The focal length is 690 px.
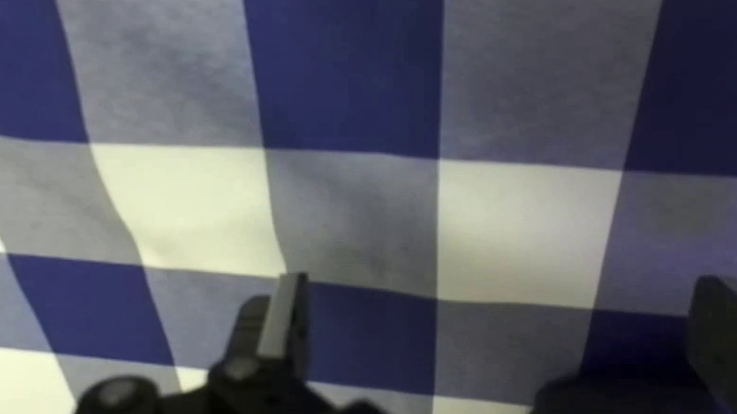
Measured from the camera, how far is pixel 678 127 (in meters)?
0.159

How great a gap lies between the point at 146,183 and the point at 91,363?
0.286ft

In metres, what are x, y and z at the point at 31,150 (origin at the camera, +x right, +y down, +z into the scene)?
(-0.090, -0.015, 0.186)

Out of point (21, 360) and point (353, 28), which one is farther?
point (21, 360)

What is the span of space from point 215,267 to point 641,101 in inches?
4.89

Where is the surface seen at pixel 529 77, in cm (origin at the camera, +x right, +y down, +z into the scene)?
(3.6, -2.9, 15.6)

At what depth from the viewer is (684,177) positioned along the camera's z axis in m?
0.167

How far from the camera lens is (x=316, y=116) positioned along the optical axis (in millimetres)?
170

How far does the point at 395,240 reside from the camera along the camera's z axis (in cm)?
19.0

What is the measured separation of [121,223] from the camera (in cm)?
19.9

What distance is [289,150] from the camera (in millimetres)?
176

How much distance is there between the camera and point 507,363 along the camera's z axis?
21.0cm

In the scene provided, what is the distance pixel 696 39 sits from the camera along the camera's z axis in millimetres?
146

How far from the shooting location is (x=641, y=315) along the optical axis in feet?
0.634

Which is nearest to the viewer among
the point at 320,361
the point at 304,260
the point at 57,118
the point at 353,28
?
the point at 353,28

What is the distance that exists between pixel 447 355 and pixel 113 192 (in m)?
0.109

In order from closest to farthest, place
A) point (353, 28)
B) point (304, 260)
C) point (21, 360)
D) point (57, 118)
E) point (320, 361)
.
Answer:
point (353, 28) < point (57, 118) < point (304, 260) < point (320, 361) < point (21, 360)

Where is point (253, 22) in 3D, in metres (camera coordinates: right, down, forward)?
(-0.026, -0.041, 0.156)

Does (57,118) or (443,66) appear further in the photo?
(57,118)

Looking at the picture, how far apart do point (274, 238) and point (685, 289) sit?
11.3 cm

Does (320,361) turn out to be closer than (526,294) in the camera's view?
No

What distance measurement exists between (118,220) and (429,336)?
9.7 cm

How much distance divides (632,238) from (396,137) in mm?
67
